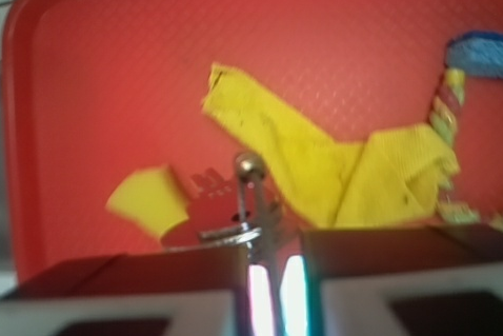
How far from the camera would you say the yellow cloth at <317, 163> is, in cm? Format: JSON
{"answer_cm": 22.3}
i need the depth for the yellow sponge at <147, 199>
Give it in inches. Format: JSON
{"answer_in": 8.6}
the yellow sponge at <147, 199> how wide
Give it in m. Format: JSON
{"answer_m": 0.039}
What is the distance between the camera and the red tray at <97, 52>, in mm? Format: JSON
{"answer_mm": 254}
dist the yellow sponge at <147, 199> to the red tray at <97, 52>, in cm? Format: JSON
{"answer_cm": 12.3}
